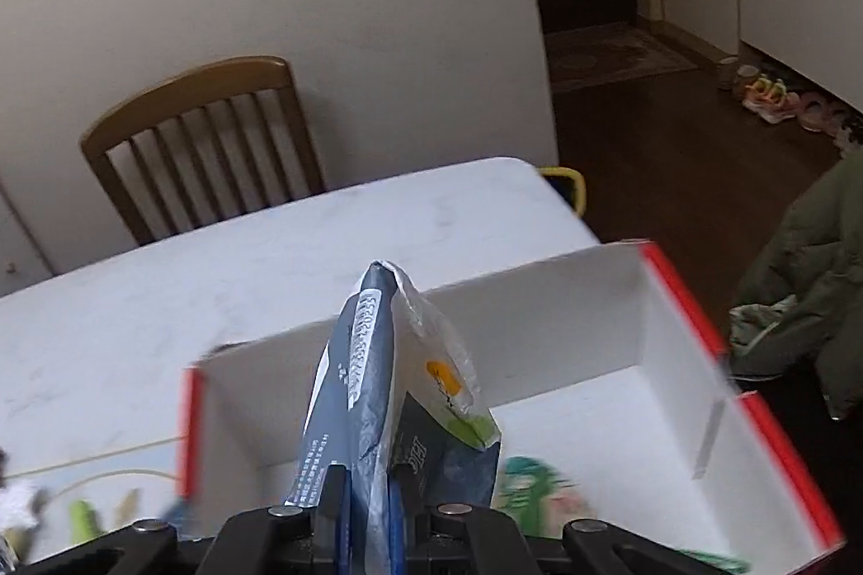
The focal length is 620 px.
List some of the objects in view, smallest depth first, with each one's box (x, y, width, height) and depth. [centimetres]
wooden chair: [80, 56, 247, 189], 121.1 cm
shoe: [823, 101, 29, 38], 160.1 cm
shoe: [797, 91, 33, 42], 169.3 cm
doormat: [545, 22, 151, 71], 243.4 cm

